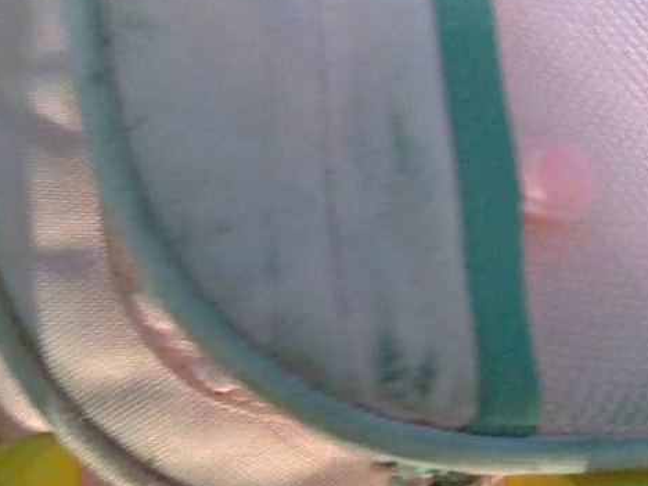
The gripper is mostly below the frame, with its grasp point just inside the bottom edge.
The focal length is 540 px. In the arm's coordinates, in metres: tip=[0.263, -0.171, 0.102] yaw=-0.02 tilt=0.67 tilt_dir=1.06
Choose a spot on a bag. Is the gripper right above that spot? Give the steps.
Bag: pixel (331, 234)
Where the gripper would land: (288, 465)
Error right in the picture ~ -0.003 m
Error up in the picture ~ 0.037 m
Picture right, in the arm's axes = (cos(yaw), sin(yaw)) = (cos(-0.02), sin(-0.02)) = (1.000, -0.020)
Picture up, in the arm's axes = (-sin(yaw), cos(yaw)) = (0.020, 1.000)
Move = error right * picture right + error up * picture up = -0.003 * (1.000, -0.020) + 0.037 * (0.020, 1.000) = (-0.002, 0.037) m
New position = tip + move = (0.263, -0.171) + (-0.002, 0.037) = (0.261, -0.134) m
Length of the move = sqrt((-0.002)**2 + 0.037**2) = 0.037 m
Lined up (within 0.02 m)? 0.037 >= 0.02, so no
